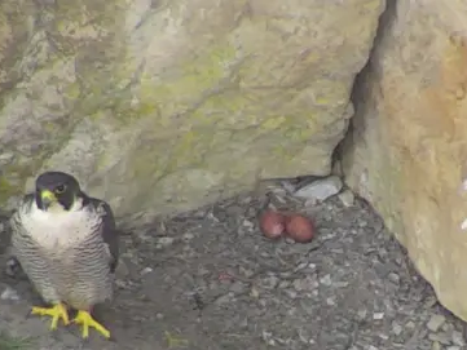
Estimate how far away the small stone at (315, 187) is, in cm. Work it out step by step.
Endpoints: (297, 197), (339, 177)
Actual size ≈ 18.3 cm
Size in pixels = √((339 − 297)² + (197 − 177)²) = 47 px
Focal length ≈ 950 px
Depth = focal length × actual size ÷ size in pixels = 950 × 18.3 ÷ 47 = 369.9 cm
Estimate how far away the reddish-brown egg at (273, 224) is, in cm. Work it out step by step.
Endpoints: (272, 209), (272, 238)
Actual size ≈ 10.9 cm
Size in pixels = 238 − 209 = 29 px
Depth = focal length × actual size ÷ size in pixels = 950 × 10.9 ÷ 29 = 357.1 cm
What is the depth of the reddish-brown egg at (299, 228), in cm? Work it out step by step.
Endpoints: (285, 228), (314, 228)
Actual size ≈ 11.1 cm
Size in pixels = 314 − 285 = 29 px
Depth = focal length × actual size ÷ size in pixels = 950 × 11.1 ÷ 29 = 363.6 cm
